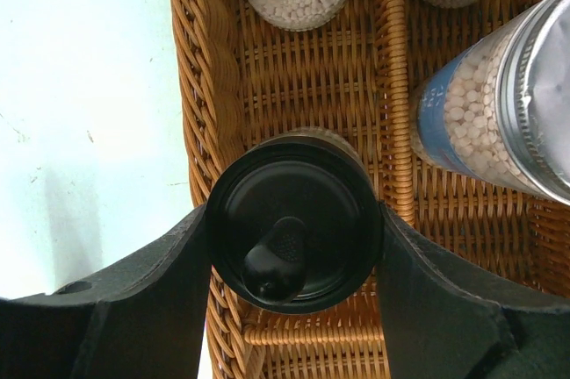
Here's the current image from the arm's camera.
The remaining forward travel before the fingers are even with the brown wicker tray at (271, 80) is 11.1cm.
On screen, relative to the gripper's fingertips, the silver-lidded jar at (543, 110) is higher.
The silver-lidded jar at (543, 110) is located 9.2cm from the end effector's fingertips.
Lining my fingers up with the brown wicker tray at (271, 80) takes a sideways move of 1.5cm to the left.
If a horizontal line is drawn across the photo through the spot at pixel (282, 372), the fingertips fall above it.
